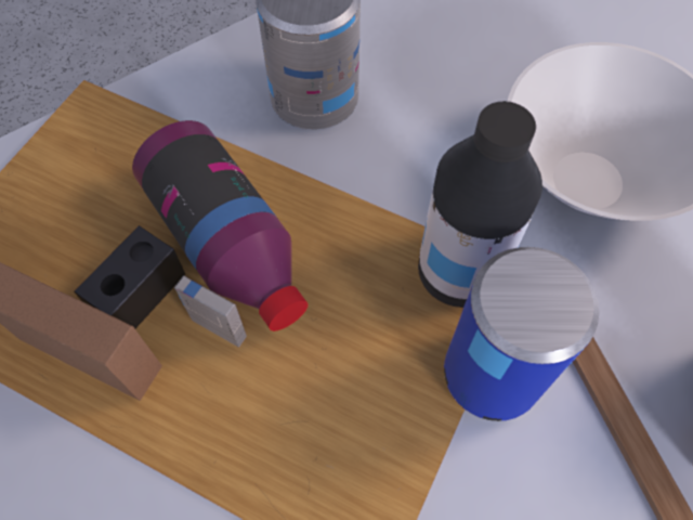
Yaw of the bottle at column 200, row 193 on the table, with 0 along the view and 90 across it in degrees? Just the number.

35

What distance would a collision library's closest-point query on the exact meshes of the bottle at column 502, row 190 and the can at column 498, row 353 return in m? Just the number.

0.017

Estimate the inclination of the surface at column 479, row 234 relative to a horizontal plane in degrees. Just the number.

90

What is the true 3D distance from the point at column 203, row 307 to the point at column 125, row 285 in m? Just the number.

0.059

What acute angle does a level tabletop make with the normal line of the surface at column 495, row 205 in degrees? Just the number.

29

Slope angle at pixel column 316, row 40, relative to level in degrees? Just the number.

90

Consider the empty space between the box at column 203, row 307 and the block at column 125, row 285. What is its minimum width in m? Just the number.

0.027

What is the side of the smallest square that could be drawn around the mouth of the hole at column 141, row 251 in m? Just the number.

0.016

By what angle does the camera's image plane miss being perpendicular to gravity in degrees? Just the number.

28

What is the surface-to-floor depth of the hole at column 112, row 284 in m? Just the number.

0.018

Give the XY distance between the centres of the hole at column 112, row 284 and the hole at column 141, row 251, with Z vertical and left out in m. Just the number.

0.029

